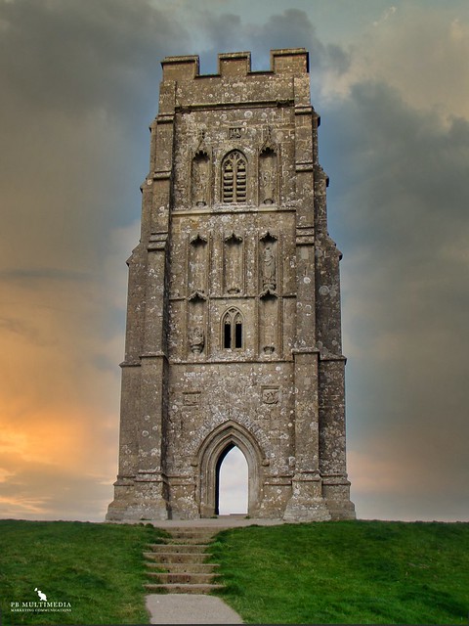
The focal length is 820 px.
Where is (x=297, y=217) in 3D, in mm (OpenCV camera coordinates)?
(2747, -4152, 35875)

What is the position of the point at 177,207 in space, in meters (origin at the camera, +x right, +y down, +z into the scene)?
(-2.60, -4.78, 37.47)

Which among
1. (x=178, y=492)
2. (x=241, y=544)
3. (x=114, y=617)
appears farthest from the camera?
(x=178, y=492)

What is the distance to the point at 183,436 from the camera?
112ft

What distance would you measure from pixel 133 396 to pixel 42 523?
7.64 meters

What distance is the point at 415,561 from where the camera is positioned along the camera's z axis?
77.2 feet

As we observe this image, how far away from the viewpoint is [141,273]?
3694cm

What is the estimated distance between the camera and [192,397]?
34.6 metres

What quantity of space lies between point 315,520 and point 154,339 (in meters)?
9.92

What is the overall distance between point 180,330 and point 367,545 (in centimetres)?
1388

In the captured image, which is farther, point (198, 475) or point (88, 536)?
point (198, 475)

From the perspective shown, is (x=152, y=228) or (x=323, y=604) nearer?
(x=323, y=604)

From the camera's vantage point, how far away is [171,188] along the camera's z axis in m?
37.6

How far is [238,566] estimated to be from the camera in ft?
72.7

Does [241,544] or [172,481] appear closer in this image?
[241,544]

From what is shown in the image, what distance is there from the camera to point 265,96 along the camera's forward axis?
1523 inches

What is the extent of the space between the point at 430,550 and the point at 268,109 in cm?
2194

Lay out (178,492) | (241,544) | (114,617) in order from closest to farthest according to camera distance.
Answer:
(114,617) → (241,544) → (178,492)

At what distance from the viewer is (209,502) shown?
3341 cm

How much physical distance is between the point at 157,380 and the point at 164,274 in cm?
475

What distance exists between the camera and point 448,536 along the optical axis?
2697cm

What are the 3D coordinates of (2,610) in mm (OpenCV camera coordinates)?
(-4524, 5800, 16047)

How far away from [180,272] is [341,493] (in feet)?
38.6
